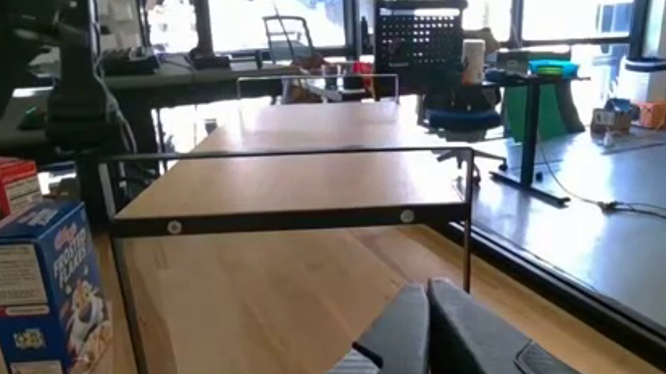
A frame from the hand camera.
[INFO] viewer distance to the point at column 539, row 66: 2.761 meters
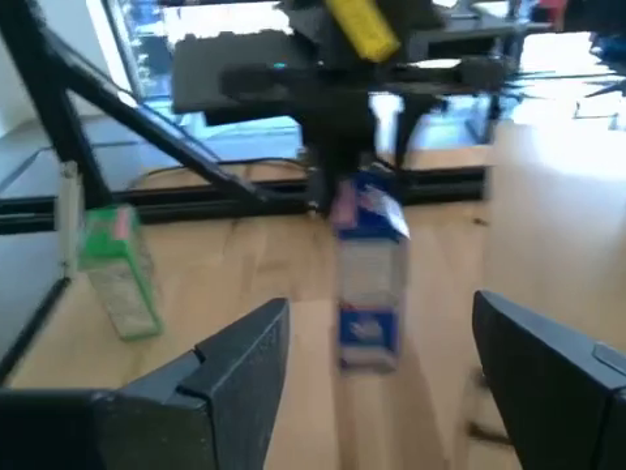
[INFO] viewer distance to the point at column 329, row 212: 0.620 meters
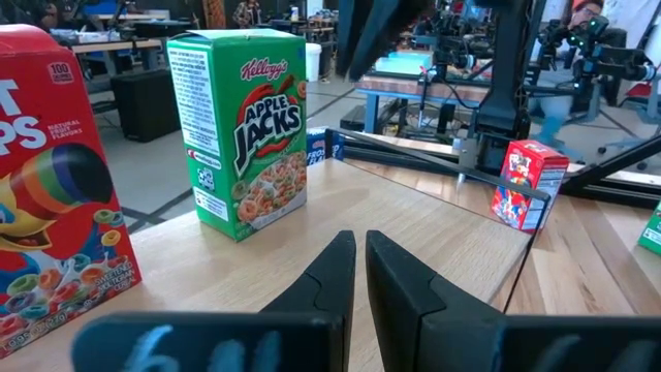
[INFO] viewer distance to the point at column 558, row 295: 0.389 meters
